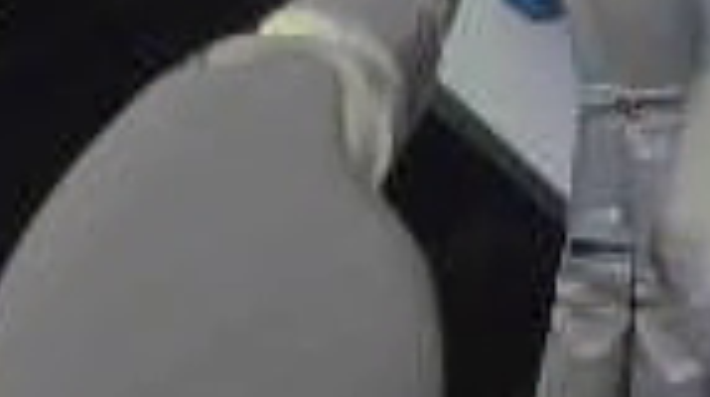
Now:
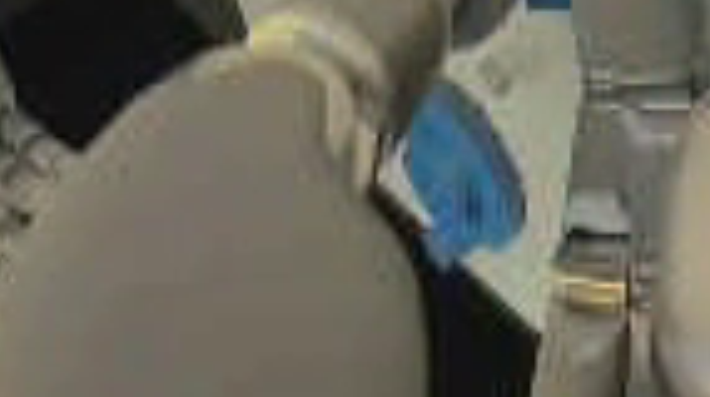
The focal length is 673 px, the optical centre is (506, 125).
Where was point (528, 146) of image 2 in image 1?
out of view
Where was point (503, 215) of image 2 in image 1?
out of view
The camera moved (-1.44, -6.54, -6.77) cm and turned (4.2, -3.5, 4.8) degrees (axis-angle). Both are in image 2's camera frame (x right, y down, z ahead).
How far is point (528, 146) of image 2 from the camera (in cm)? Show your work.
Match in image 1: out of view, so can't triangulate
Estimated depth ≈ 22.8 cm
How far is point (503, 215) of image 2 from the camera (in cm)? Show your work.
Match in image 1: out of view, so can't triangulate
Estimated depth ≈ 24.7 cm
